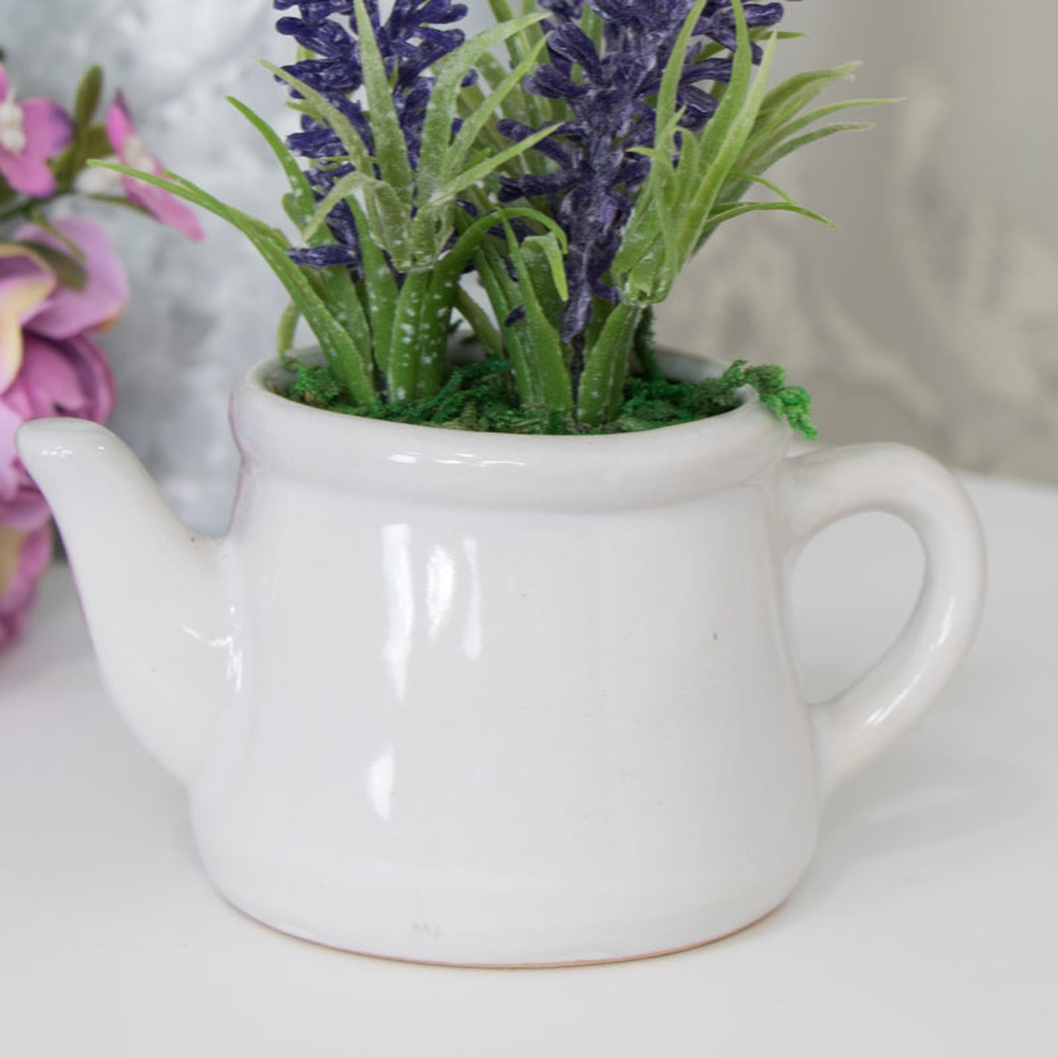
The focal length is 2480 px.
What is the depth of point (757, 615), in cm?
43.9
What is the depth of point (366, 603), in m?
0.424
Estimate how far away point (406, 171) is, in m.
0.418
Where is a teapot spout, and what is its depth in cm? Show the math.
Position in the image: (139, 589)
Edges: (68, 419), (205, 750)
Size in pixels = sqrt((205 - 68)^2 + (750 - 419)^2) = 358 px
True size ≈ 6.5 cm
Depth = focal length * true size / size in pixels = 2480 * 6.5 / 358 = 45.0 cm
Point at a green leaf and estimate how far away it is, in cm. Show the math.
Position in the image: (290, 278)
Edges: (99, 162), (374, 397)
Size in pixels = sqrt((374 - 99)^2 + (397 - 162)^2) = 362 px
True size ≈ 6.5 cm
Depth = focal length * true size / size in pixels = 2480 * 6.5 / 362 = 44.5 cm
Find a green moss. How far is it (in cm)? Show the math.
Position in the image: (504, 410)
Edges: (286, 394), (810, 402)
Size in pixels = sqrt((810 - 286)^2 + (402 - 394)^2) = 524 px
True size ≈ 9.5 cm
Depth = focal length * true size / size in pixels = 2480 * 9.5 / 524 = 45.0 cm
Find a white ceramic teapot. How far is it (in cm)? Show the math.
Position in the image: (501, 672)
Edges: (98, 652), (938, 685)
Size in pixels = sqrt((938 - 98)^2 + (685 - 652)^2) = 841 px
True size ≈ 14.4 cm
Depth = focal length * true size / size in pixels = 2480 * 14.4 / 841 = 42.5 cm
